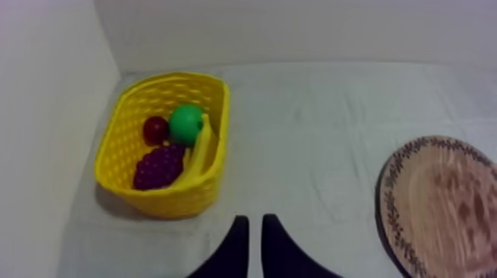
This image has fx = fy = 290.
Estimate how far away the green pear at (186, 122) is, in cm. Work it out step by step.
Actual size ≈ 6.7 cm
Endpoints: (178, 142), (193, 105)
Size in pixels = sqrt((193 - 178)^2 + (142 - 105)^2) = 40 px
Distance = focal length * actual size / size in pixels = 290 * 6.7 / 40 = 48.6 cm
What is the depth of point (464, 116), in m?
0.492
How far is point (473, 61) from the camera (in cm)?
58.7
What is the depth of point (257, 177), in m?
0.460
